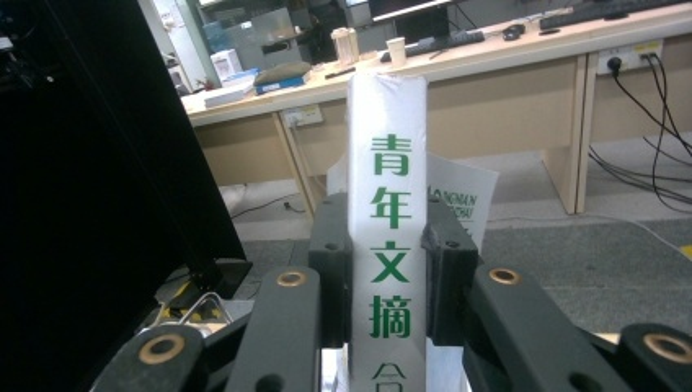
Query: Less than 0.4 ft from the camera: is that where the point at (286,280) is? Return a boolean.
Result: True
Query: what's the real distance the point at (563,234) to the point at (621,115)
Answer in feet.
Result: 1.6
Query: Is the point at (38,265) more distant from the camera than 2.5 ft? Return a boolean.
Result: True
Query: what depth is the point at (212,236) at
Answer in feet.
Result: 5.0
Query: Please tell me the depth of the point at (248,229) as seen from the camera. Answer in feet.
Result: 6.9
Query: Any idea how far the point at (310,46) is from the point at (248,229), in feet?
Result: 11.2
Query: What's the z-distance of the point at (621,115) from the camera, in feet?
Result: 4.2
